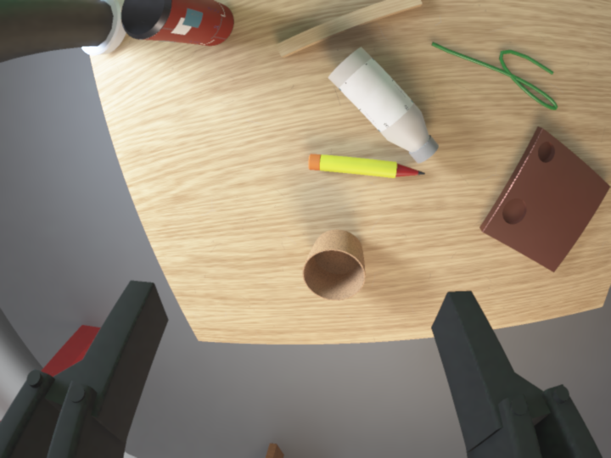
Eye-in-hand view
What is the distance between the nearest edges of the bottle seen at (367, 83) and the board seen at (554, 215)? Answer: 10.7 cm
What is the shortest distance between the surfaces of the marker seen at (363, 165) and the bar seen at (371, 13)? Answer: 11.2 cm
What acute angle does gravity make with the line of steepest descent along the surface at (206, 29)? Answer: 0°
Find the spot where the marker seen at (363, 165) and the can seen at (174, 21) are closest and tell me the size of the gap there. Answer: 16.5 cm
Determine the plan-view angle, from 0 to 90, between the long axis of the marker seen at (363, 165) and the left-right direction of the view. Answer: 2°
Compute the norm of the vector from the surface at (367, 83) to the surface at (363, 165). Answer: 9.3 cm
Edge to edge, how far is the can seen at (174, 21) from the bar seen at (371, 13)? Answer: 5.6 cm
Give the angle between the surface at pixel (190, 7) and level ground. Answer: 90°
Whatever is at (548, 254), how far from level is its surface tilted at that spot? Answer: 0°
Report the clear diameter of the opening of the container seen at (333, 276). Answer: 6.9 cm
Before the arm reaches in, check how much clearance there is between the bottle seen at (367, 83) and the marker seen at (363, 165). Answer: 1.3 cm
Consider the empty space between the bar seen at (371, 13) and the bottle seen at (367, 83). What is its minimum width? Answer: 2.5 cm
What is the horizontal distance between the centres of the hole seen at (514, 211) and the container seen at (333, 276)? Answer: 22.9 cm
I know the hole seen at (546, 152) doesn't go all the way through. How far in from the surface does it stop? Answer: 0.9 cm
